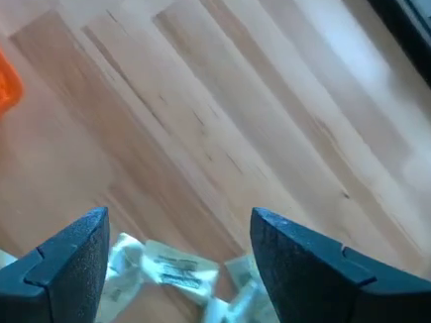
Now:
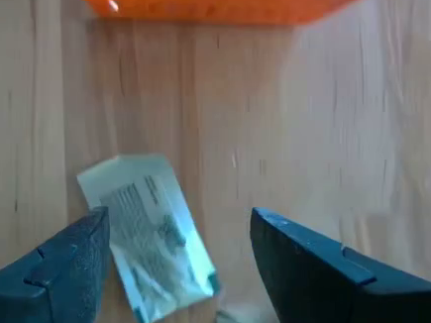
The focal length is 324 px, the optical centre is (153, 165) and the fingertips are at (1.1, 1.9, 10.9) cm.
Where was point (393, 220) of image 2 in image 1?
[121, 182]
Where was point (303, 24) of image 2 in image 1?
[5, 113]
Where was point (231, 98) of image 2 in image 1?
out of view
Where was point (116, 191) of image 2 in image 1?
out of view
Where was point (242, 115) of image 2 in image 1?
[5, 184]
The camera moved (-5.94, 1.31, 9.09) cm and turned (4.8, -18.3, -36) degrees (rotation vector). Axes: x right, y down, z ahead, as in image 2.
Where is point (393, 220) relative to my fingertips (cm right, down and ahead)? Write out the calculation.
Same point in image 1: (121, 182)
Lens distortion: small
With the camera's turn undone = (121, 182) rotated by (-4.8, 18.3, 36) degrees = (206, 218)
Disparity in x = 206 - 393 = -187 px
Pixels from centre = 206 - 153 = 53 px
Depth = (focal length · move right - pixels from centre · move ahead) / disparity = (324 · (-5.94) - 53 · 9.09) / (-187) = (-1924.56 - 481.77) / (-187) = -2406.33 / (-187) = 12.9 cm
Right of the camera = (x - centre x) · depth / focal length = (393 - 153) · 12.9 / 324 = 9.6 cm
Down from the camera = (y - centre y) · depth / focal length = (220 - 165) · 12.9 / 324 = 2.2 cm
Offset = (right, down, depth) - fingertips = (9.6, 2.2, 12.9) - (1.1, 1.9, 10.9) = (8.5, 0.3, 2.0) cm
Is that point where the fingertips would close? no
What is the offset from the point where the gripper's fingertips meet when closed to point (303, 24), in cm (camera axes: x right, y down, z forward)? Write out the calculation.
Same point in image 1: (5, 113)
Lens distortion: small
With the camera's turn undone = (5, 113) rotated by (-4.8, 18.3, 36) degrees = (157, 101)
Disparity in x = 157 - 303 = -146 px
Pixels from centre = 157 - 153 = 4 px
Depth = (focal length · move right - pixels from centre · move ahead) / disparity = (324 · (-5.94) - 4 · 9.09) / (-146) = (-1924.56 - 36.36) / (-146) = -1960.92 / (-146) = 13.4 cm
Right of the camera = (x - centre x) · depth / focal length = (303 - 153) · 13.4 / 324 = 6.2 cm
Down from the camera = (y - centre y) · depth / focal length = (24 - 165) · 13.4 / 324 = -5.8 cm
Offset = (right, down, depth) - fingertips = (6.2, -5.8, 13.4) - (1.1, 1.9, 10.9) = (5.1, -7.7, 2.5) cm
Is that point where the fingertips would close? no
